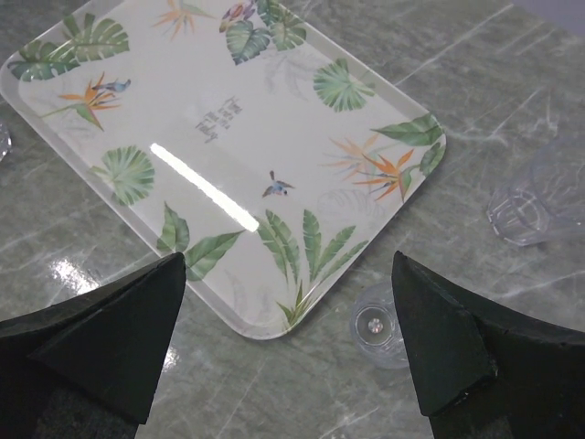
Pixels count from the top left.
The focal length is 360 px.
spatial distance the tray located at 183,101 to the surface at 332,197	20.2 cm.
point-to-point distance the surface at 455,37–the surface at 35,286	55.4 cm.
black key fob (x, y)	No black key fob in view.
